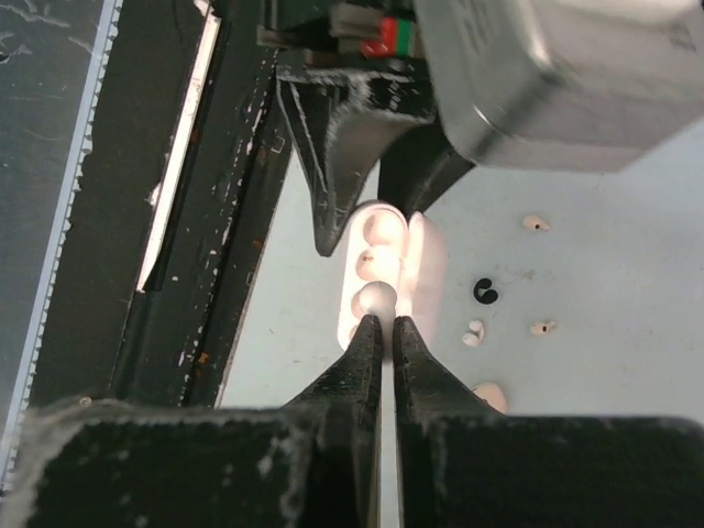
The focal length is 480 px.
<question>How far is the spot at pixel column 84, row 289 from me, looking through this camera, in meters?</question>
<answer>Roughly 0.404 m</answer>
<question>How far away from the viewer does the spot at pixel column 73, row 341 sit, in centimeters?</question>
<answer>Roughly 41.0 cm</answer>
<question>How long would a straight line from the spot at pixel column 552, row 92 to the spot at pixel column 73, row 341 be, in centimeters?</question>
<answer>Roughly 44.2 cm</answer>
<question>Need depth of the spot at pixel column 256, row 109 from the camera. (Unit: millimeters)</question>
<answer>Roughly 403 mm</answer>
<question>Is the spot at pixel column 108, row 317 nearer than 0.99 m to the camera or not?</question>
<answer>Yes</answer>
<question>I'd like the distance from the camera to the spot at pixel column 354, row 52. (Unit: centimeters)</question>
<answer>Roughly 13.5 cm</answer>
